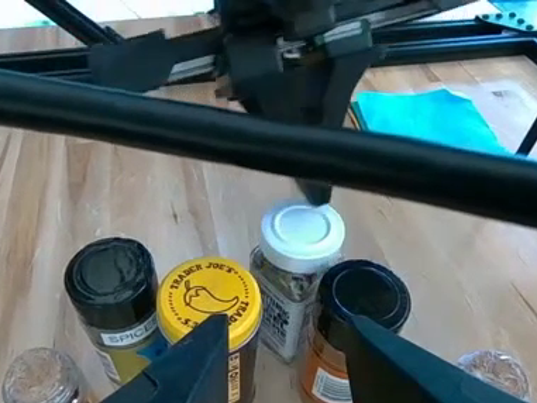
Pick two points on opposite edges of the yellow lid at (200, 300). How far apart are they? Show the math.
Actual size ≈ 4.8 cm
Edges: (158, 294), (261, 309)
Size in the image = √((261 − 158)² + (309 − 294)²) = 104 px
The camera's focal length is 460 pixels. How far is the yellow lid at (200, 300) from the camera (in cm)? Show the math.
Distance from the camera = focal length × actual size / size in the image = 460 × 4.8 / 104 = 21.2 cm
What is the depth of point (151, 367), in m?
0.077
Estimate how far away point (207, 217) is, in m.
0.397
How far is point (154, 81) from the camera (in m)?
0.181
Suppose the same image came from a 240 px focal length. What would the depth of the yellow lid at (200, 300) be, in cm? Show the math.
Distance from the camera = focal length × actual size / size in the image = 240 × 4.8 / 104 = 11.1 cm
